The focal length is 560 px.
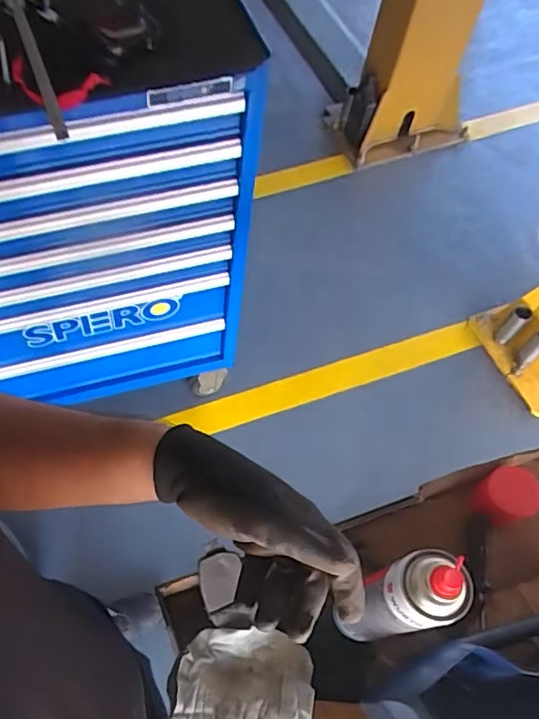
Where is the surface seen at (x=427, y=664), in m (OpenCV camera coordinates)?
(0.153, 0.295, 0.510)

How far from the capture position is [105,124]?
0.969m

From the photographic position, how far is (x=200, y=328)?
1.439 meters

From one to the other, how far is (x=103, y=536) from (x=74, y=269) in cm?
66.4

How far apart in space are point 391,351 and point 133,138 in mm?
1122

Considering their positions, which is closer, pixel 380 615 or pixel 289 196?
pixel 380 615

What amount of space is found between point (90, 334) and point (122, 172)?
1.367 ft

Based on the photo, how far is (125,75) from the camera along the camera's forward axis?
91.8 centimetres

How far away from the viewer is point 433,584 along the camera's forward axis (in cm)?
45.5

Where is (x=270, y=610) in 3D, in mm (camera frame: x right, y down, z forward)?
(1, 185, 384)

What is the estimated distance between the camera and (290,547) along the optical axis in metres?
0.324

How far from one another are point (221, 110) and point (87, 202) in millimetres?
288

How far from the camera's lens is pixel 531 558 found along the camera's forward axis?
0.707m

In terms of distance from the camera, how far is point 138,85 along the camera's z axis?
0.922 metres

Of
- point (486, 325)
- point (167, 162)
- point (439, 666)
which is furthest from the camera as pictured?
point (486, 325)

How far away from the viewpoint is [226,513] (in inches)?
13.10

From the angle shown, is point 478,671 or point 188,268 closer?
point 478,671

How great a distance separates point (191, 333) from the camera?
144.3 centimetres

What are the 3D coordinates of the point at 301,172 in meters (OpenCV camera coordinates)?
(0.099, -0.680, 2.384)

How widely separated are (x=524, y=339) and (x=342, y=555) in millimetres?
1747

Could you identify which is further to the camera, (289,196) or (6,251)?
(289,196)

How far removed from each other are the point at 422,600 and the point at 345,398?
4.372ft

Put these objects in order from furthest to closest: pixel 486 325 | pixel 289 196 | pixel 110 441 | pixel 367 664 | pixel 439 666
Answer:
pixel 289 196 → pixel 486 325 → pixel 367 664 → pixel 439 666 → pixel 110 441
